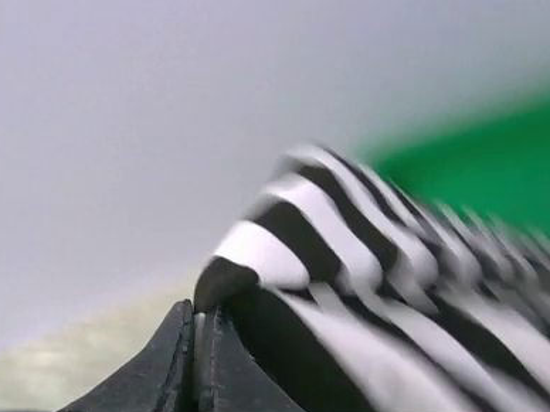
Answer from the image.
what depth is the spot at pixel x=540, y=20 at
[cm] Just the number. 47.1
What's the camera's distance to the spot at pixel x=10, y=63 (cm)? Just the number. 37.9
From the camera's viewpoint, is the spot at pixel x=238, y=367 closer in than the spot at pixel x=257, y=126? Reply YES or NO. YES
Tell me if the spot at pixel x=172, y=46 is farther away than the spot at pixel x=435, y=60. Reply YES or NO. NO
Distance of the spot at pixel x=264, y=402 from the lens (cm)? Just the number. 8.0
Tell me how far it is between the spot at pixel x=435, y=60 and the spot at pixel x=540, y=20. [cm] Just the number. 8.3
